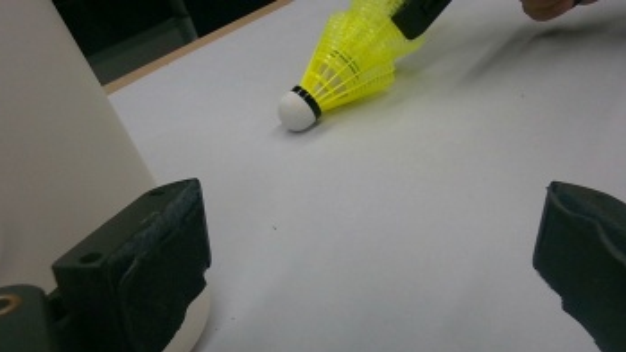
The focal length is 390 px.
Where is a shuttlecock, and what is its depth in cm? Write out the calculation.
Pixel: (363, 42)
Edges: (325, 27), (360, 98)
Apparent size = √((360 − 325)² + (98 − 27)²) = 79 px
Actual size ≈ 5.5 cm
Distance = focal length × actual size ÷ apparent size = 390 × 5.5 ÷ 79 = 27.2 cm
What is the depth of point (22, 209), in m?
0.100
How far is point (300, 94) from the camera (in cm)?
26.4
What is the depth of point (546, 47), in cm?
31.8
